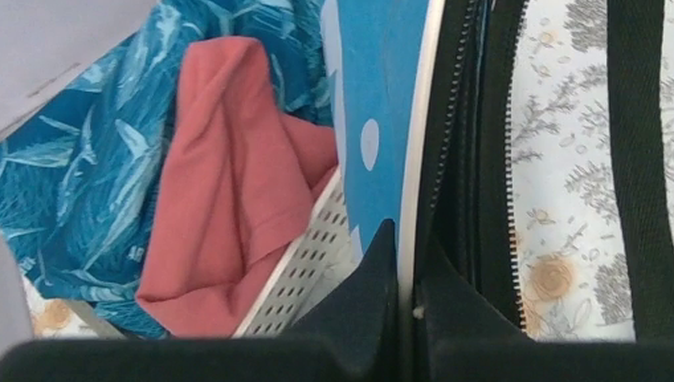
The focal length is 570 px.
(1) i need the depth for the point at <431, 196>
A rough figure will do.
Solution: The camera is 11 centimetres from the point at <431, 196>.
(2) The point at <502, 56> is how far from the camera? A rough figure will do.
Solution: The point at <502, 56> sits about 11 centimetres away.
(3) Please report the distance between the lens and the point at <219, 165>. A rough figure will do.
Solution: The point at <219, 165> sits about 37 centimetres away.
